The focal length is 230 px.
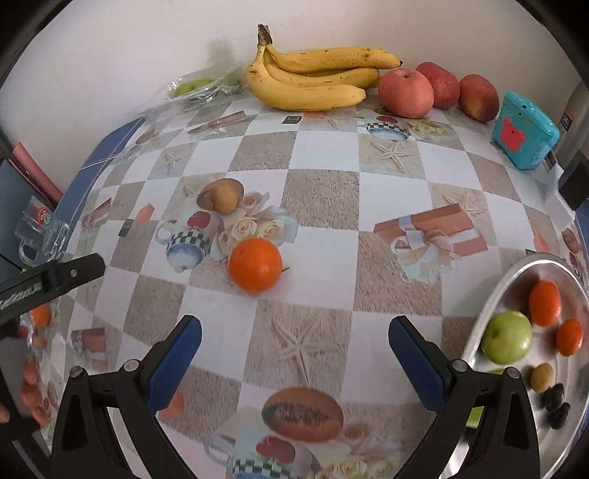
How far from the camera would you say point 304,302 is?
0.151 m

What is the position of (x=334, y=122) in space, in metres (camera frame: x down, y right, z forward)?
(-0.151, 0.047, 0.227)

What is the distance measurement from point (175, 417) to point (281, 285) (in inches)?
5.44

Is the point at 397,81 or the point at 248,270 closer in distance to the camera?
the point at 248,270

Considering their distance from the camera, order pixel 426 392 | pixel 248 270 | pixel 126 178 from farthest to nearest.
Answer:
pixel 126 178 > pixel 248 270 > pixel 426 392

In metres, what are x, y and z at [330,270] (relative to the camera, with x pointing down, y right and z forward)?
(0.012, 0.026, 0.158)

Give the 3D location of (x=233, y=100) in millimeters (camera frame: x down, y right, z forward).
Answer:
(-259, -101, 309)

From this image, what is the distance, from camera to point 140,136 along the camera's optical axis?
1.099ft

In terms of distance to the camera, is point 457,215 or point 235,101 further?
point 235,101

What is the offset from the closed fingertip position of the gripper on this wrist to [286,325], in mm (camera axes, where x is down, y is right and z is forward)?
(12, -5, 17)

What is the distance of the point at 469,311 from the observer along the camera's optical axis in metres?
0.124

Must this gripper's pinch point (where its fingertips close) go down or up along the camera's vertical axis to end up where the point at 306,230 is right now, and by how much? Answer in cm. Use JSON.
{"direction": "up", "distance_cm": 5.4}

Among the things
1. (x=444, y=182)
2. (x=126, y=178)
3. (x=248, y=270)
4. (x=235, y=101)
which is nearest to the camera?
(x=248, y=270)

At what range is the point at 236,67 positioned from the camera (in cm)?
26.9

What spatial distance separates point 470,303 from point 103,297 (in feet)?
1.146

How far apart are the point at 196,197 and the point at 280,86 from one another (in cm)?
17.9

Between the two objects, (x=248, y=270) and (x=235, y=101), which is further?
(x=235, y=101)

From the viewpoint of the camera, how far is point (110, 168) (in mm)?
296

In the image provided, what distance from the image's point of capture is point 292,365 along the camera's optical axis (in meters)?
0.134

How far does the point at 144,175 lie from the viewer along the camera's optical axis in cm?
25.3

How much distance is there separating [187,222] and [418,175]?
0.734ft

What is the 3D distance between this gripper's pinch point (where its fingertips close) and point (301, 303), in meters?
0.023

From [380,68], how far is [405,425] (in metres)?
0.391

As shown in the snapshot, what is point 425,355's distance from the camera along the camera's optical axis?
0.072 metres

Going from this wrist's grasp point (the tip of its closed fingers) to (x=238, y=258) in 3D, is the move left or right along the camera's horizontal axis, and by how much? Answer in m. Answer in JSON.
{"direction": "left", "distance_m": 0.036}

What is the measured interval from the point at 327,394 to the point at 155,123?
1.697 ft

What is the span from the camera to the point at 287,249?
170mm
